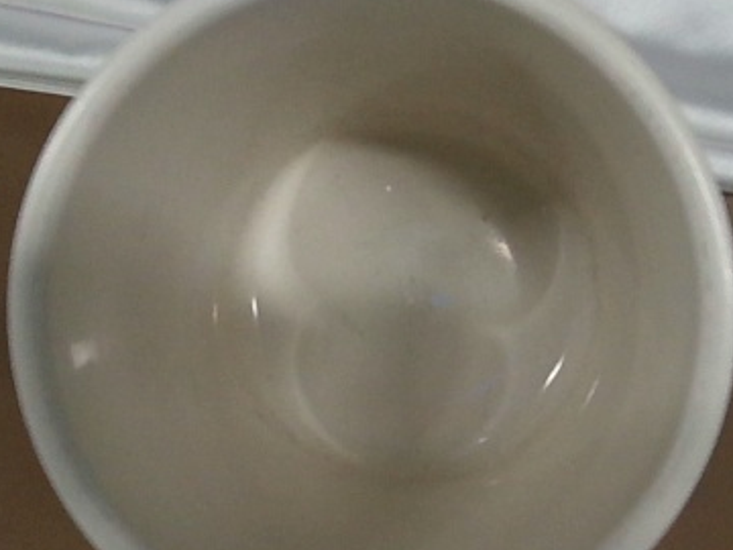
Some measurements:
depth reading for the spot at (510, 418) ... 7 inches.
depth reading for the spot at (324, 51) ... 5 inches.
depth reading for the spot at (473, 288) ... 7 inches.
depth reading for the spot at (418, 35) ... 5 inches.
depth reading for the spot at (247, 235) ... 7 inches.
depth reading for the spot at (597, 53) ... 4 inches.
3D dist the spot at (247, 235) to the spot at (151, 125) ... 2 inches.
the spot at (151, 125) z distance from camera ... 5 inches.
